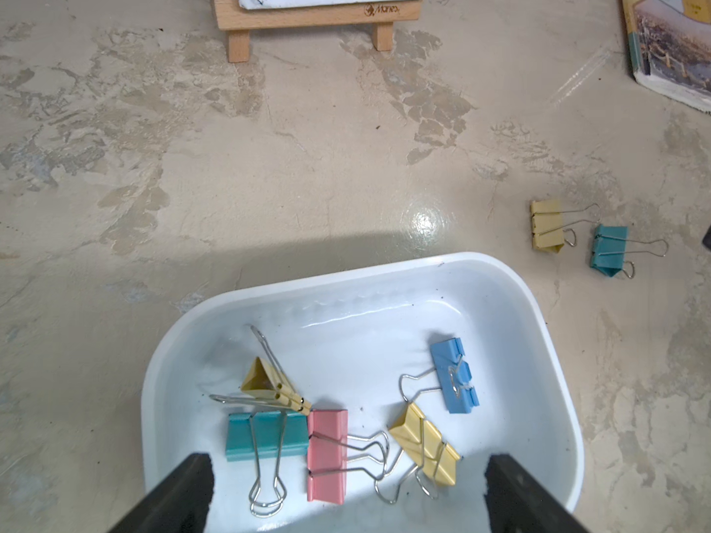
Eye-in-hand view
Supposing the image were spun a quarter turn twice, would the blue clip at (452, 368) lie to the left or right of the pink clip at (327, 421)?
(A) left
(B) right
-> A
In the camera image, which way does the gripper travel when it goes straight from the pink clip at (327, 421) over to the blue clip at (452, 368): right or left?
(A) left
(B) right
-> B
